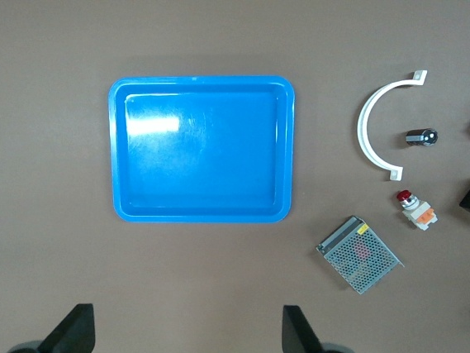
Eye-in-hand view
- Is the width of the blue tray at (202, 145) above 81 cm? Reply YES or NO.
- NO
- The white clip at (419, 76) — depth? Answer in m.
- approx. 0.563 m
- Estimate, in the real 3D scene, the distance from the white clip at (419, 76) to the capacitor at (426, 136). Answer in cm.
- approx. 10.9 cm
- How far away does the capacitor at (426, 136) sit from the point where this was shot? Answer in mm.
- approx. 555 mm
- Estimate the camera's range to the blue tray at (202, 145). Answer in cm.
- approx. 61.0 cm
